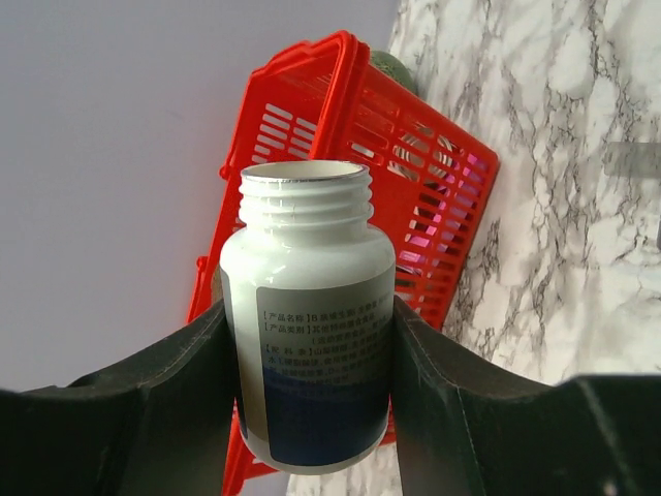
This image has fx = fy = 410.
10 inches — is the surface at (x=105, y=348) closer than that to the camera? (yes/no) no
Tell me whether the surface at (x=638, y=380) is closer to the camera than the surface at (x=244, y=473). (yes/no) yes
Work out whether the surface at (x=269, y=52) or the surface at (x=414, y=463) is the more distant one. surface at (x=269, y=52)
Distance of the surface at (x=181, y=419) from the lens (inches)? 3.3
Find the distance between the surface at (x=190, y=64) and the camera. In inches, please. 23.6
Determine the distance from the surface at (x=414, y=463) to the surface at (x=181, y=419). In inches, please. 2.1
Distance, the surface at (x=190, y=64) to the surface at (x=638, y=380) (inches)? 26.8
